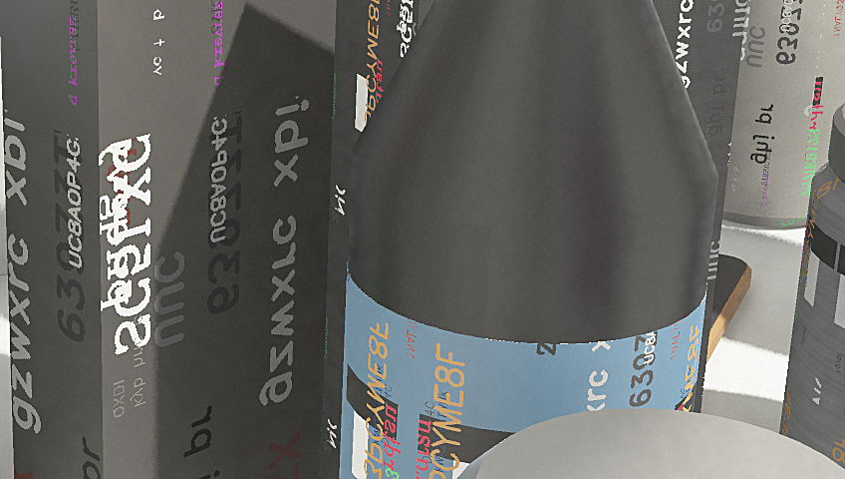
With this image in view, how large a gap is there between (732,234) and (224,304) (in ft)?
0.97

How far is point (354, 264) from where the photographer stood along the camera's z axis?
34.3 centimetres

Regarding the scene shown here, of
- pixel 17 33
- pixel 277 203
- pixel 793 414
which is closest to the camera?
pixel 17 33

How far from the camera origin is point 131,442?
47.1 centimetres

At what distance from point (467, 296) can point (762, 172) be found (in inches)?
16.44

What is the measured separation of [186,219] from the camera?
1.521ft

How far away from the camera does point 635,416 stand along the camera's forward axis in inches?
11.98

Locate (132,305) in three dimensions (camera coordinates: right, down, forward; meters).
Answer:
(-0.068, 0.016, 0.458)

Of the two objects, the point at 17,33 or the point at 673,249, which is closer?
the point at 673,249

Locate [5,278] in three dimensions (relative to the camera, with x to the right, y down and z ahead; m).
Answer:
(-0.140, 0.013, 0.653)

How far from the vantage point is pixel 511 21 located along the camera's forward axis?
12.56 inches

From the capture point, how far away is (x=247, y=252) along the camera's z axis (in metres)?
0.48

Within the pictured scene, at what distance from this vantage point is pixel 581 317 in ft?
1.06

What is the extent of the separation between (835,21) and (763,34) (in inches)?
1.03

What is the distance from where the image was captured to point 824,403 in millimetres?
501

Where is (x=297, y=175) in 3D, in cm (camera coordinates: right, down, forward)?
(-3.1, -1.6, 48.8)

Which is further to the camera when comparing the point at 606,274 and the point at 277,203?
the point at 277,203

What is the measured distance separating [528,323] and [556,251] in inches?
0.53

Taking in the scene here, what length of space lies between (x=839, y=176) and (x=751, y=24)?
222 mm

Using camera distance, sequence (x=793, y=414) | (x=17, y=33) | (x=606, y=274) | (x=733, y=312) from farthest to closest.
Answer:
1. (x=733, y=312)
2. (x=793, y=414)
3. (x=17, y=33)
4. (x=606, y=274)

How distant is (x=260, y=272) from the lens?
19.21 inches

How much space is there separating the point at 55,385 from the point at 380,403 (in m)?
0.15
